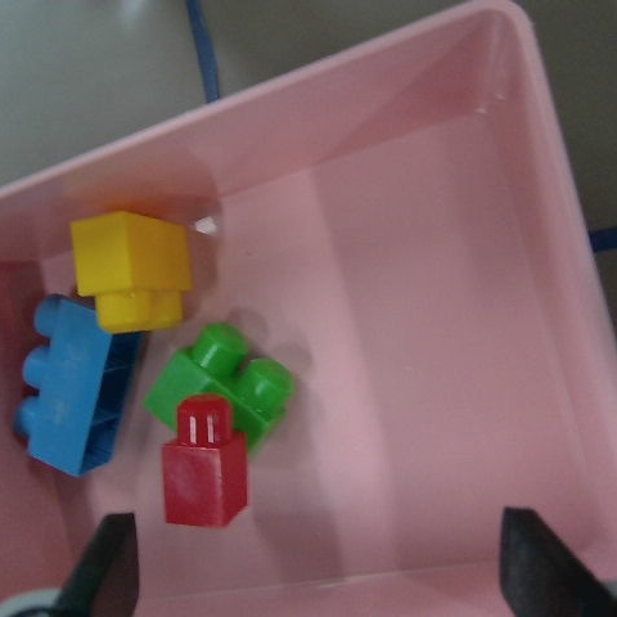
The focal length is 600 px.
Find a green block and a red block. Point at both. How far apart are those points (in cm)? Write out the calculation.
Green block: pixel (259, 391), depth ≈ 30.4 cm
Red block: pixel (205, 462), depth ≈ 27.6 cm
Difference in the image plane ≈ 3.8 cm
Depth difference = 30.4 − 27.6 = 2.8 cm
Total distance = √(difference in the image plane² + depth difference²) = √(3.8² + 2.8²) = 4.7 cm
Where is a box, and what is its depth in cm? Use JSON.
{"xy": [395, 251], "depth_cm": 30.8}
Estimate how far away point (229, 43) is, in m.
0.33
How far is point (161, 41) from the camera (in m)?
0.35
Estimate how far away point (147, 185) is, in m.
0.29
